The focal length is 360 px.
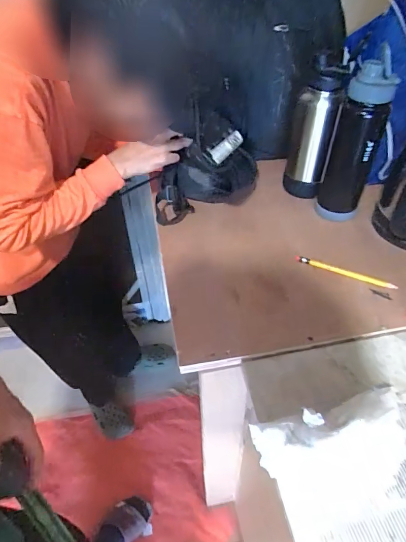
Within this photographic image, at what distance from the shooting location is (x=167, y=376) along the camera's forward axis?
1.433 m

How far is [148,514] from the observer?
110.3 cm

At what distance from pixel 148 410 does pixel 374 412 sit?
1.096 meters

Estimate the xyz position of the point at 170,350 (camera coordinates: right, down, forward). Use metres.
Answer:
(-0.134, 0.326, 1.499)

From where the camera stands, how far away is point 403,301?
0.561m

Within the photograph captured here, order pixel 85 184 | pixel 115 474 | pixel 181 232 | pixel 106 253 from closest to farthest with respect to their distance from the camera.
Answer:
pixel 85 184 < pixel 181 232 < pixel 115 474 < pixel 106 253

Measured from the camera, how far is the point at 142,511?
1106mm

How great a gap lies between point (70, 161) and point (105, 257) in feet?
2.220

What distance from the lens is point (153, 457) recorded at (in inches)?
49.32

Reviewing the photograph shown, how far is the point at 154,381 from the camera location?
142.4 cm

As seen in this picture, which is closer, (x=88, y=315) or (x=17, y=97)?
(x=17, y=97)

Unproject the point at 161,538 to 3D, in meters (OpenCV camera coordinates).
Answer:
(-0.120, 0.770, 1.061)

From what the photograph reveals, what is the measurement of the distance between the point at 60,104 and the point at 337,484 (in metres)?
0.681

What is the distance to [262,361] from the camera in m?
0.508

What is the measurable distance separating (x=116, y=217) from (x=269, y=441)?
3.498ft

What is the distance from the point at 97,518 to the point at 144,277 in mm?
784

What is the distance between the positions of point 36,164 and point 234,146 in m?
0.290

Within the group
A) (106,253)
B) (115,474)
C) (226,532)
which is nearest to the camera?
(226,532)

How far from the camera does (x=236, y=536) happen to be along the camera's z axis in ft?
3.568

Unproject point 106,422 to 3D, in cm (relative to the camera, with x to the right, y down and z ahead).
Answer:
(-34.6, 54.4, 131.0)

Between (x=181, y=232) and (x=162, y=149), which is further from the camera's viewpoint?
(x=181, y=232)

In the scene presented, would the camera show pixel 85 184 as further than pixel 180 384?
No

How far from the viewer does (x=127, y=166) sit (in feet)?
2.064
